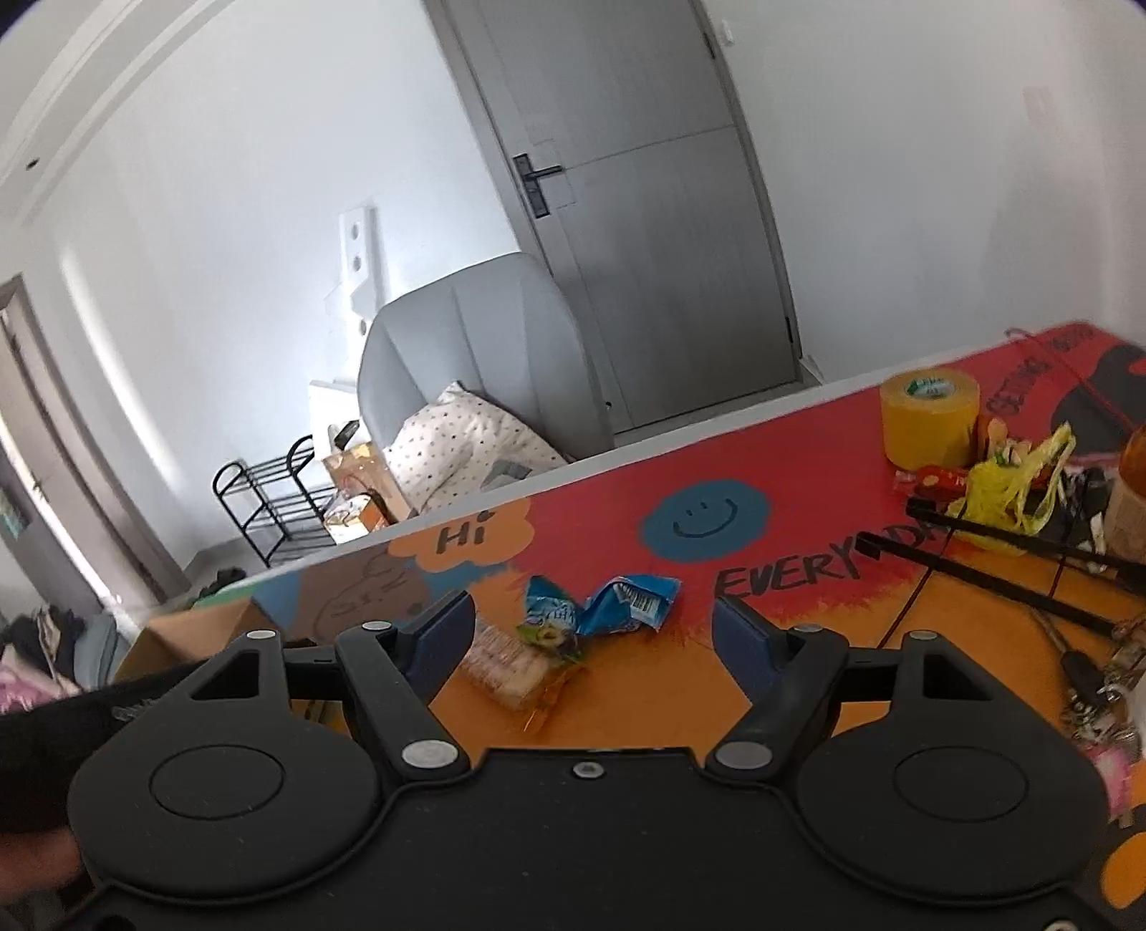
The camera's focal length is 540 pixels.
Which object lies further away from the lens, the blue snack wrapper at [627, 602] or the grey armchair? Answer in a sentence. Between the blue snack wrapper at [627, 602] and the grey armchair, the more distant from the lens is the grey armchair.
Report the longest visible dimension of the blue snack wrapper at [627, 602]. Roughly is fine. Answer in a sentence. Judging from the image, the blue snack wrapper at [627, 602] is about 53 mm long.
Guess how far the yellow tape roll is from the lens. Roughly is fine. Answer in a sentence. From where the picture was taken, the yellow tape roll is about 308 mm away.
